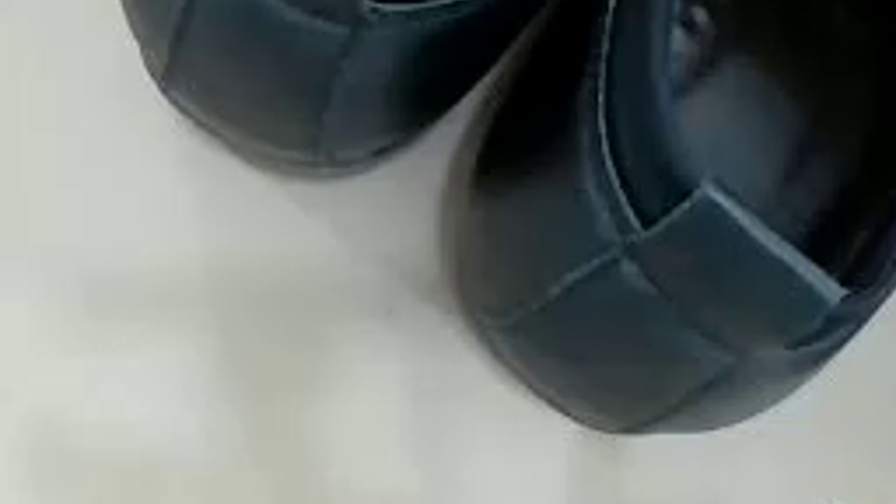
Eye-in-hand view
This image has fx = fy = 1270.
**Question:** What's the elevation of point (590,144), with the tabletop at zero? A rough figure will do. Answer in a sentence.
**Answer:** Its height is 8 centimeters.

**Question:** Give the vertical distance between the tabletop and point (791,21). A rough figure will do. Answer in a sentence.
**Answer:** It's 3 centimeters up.

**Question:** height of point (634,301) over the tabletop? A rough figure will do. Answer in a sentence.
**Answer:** Its height is 8 centimeters.

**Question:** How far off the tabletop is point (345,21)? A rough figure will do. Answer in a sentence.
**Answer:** Its height is 8 centimeters.

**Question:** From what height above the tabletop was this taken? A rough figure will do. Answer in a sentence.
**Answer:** It's 25 centimeters up.

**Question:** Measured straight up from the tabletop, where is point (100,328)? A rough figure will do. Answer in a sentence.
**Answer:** It's 0 centimeters up.

